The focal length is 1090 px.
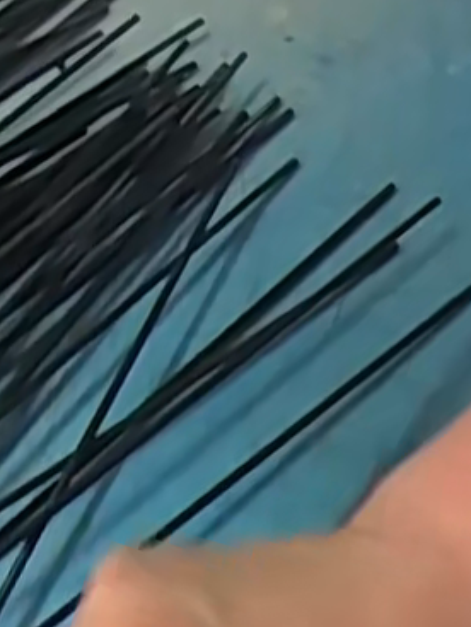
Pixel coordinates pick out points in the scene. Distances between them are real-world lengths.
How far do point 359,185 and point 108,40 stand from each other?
0.504 feet

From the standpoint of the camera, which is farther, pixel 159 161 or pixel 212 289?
pixel 159 161

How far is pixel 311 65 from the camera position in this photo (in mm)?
573

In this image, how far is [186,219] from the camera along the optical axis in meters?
0.489

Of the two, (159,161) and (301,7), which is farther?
(301,7)

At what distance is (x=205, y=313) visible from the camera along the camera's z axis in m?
0.455

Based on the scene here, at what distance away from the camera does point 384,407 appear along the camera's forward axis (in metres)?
0.419

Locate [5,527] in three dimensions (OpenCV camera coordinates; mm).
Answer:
(-78, 73, 387)

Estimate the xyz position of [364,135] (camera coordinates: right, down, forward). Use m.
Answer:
(0.063, -0.087, 0.529)

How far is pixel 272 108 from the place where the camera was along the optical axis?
0.544m

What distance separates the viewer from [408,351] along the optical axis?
438 millimetres

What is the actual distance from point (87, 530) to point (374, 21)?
12.96 inches

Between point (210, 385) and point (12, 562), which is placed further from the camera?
point (210, 385)

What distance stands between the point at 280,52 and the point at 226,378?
22.7 cm

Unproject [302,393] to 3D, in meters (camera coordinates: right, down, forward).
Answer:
(0.027, 0.031, 0.426)

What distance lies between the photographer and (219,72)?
556mm

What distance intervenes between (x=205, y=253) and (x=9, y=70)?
0.154m

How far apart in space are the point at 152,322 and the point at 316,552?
20.0 centimetres

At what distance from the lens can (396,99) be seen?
0.553 meters

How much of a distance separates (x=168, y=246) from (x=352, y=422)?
0.396ft

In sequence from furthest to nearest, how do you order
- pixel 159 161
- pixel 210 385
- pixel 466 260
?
1. pixel 159 161
2. pixel 466 260
3. pixel 210 385

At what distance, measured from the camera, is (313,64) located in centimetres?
57.5

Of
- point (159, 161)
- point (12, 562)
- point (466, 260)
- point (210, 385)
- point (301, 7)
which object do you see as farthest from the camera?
point (301, 7)
